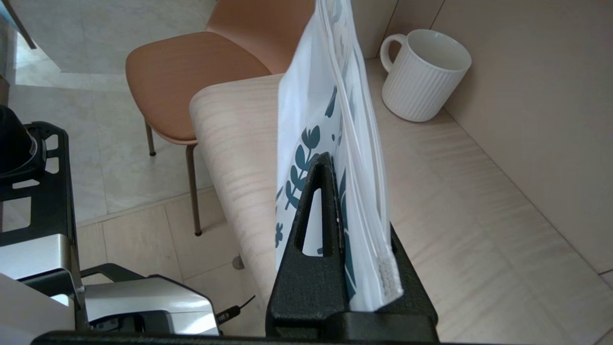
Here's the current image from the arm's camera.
(1) How far off is the surface at [442, 222] from whoever took this picture, in m? Tell me briefly.
Solution: Somewhere near 0.350 meters.
(2) Guess how far the ribbed white mug at [424, 74] is from the lens. Use m. Tell me briefly.
Solution: Approximately 0.382 meters.
(3) At what distance from the camera does the surface at [218, 95] appear, in m? Answer in a sentence.
Solution: It's 0.413 meters away.
(4) Give an estimate of the distance between the ribbed white mug at [424, 74] and the surface at [442, 222]. Use m. Tell me briefly.
Solution: About 0.182 meters apart.
